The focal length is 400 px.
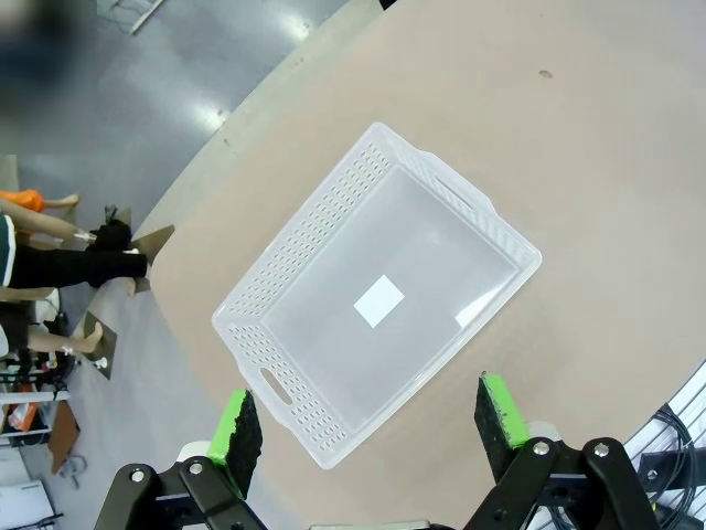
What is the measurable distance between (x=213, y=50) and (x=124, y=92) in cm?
63.9

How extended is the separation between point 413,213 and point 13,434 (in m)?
2.603

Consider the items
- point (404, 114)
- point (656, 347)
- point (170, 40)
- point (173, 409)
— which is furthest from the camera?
point (170, 40)

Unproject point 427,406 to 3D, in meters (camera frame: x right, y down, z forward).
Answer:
(0.088, 0.141, 0.403)

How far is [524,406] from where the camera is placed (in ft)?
1.226

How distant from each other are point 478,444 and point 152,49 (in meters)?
2.453

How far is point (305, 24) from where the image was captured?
1.556m

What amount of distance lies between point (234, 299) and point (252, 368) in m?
0.079

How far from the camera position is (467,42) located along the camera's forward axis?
0.451 metres

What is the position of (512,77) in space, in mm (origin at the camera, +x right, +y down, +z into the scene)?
(209, -243, 427)

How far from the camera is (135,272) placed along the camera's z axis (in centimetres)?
157.1

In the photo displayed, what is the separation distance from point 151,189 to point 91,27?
195.1 cm

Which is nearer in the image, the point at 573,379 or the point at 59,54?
the point at 573,379

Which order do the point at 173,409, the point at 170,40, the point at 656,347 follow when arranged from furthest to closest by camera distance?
the point at 170,40 > the point at 173,409 > the point at 656,347

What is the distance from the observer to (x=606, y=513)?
68mm

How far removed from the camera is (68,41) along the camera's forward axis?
91.09 inches

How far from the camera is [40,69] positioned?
2317 millimetres

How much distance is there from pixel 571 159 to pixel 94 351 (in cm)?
197.1

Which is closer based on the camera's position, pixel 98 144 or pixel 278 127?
pixel 278 127

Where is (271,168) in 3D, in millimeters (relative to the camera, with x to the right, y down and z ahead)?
(-94, -136, 500)

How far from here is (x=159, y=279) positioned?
52.9 centimetres

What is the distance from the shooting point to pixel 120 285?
161.9cm
